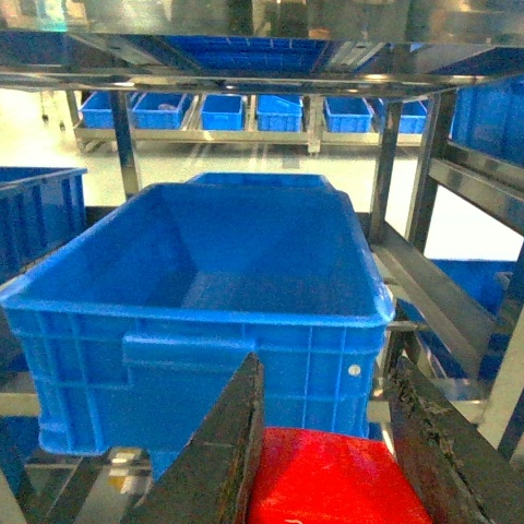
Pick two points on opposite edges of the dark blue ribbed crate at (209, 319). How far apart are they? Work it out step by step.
True size ≈ 31.5 cm
Edges: (25, 355), (384, 286)
Apparent size = sqrt((384 - 25)^2 + (355 - 286)^2) = 366 px
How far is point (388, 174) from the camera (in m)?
1.108
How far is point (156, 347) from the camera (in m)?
0.339
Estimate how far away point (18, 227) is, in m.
0.837
